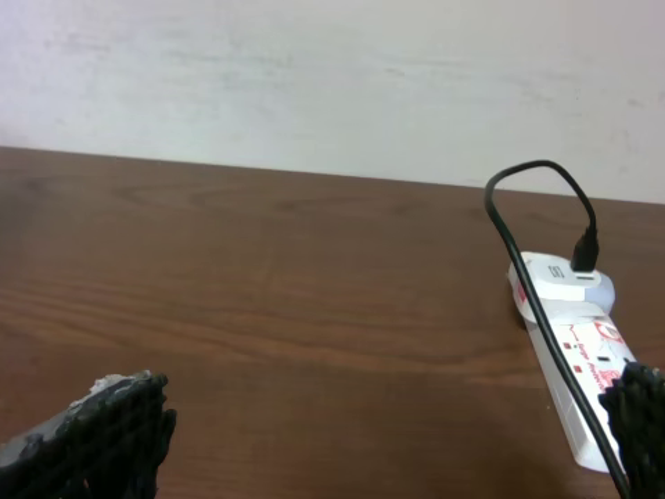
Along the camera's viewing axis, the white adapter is 14.1 inches out.
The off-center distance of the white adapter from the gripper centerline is 6.2 inches right.
